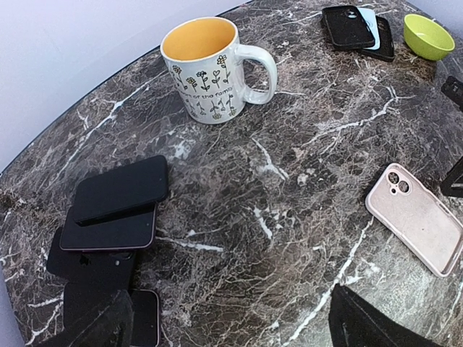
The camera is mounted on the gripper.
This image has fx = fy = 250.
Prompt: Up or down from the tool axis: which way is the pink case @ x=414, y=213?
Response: Down

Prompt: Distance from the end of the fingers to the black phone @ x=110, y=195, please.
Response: About 0.257 m

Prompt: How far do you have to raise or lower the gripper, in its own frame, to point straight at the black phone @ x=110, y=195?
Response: Down 0.059 m

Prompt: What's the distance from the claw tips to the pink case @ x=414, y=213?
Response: About 0.269 m

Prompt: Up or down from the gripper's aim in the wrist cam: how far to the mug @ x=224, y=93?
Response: Up 0.060 m

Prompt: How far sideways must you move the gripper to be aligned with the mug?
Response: Left 0.005 m

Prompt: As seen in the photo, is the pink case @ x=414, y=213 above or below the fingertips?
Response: Above

